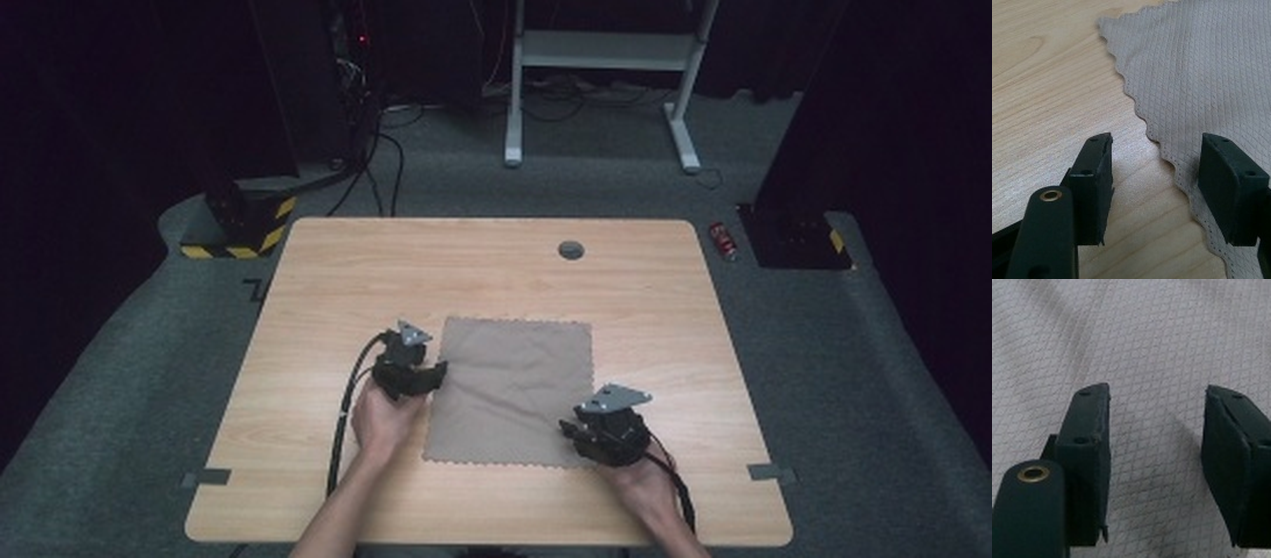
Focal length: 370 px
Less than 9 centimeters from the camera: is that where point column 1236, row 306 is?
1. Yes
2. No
2
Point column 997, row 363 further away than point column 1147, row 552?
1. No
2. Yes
2
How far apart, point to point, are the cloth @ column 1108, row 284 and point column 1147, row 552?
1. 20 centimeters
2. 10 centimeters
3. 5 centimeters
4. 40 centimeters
2
